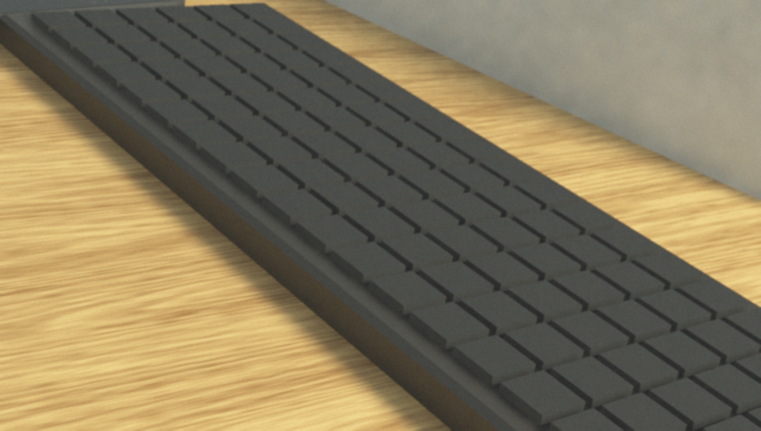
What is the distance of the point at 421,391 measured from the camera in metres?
0.360

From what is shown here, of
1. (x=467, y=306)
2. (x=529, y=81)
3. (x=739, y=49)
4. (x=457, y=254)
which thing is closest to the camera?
(x=467, y=306)

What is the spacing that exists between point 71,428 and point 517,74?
34.2 cm

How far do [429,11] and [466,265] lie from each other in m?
0.258

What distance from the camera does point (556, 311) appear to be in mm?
390

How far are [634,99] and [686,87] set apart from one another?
0.083 feet

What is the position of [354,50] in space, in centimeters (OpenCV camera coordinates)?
(-1.2, -7.7, 62.4)

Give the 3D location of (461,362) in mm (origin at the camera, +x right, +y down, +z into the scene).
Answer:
(22, 40, 360)

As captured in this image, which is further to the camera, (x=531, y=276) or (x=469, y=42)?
(x=469, y=42)

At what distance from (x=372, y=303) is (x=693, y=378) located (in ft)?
0.302

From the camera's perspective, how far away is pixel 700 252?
48.9cm

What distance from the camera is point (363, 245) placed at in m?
0.405

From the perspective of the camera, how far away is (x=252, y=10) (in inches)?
23.39

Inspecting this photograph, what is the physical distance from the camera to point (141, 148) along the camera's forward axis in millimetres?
463

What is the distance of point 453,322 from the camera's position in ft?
1.223

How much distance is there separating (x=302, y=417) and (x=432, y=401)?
35mm

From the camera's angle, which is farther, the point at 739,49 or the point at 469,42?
the point at 469,42

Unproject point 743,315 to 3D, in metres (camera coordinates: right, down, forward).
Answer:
(0.112, 0.031, 0.410)

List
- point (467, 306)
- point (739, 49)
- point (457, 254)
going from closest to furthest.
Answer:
point (467, 306), point (457, 254), point (739, 49)

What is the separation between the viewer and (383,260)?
399mm

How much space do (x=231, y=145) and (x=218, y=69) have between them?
0.072m

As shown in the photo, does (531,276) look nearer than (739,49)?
Yes

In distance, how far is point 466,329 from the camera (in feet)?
1.217
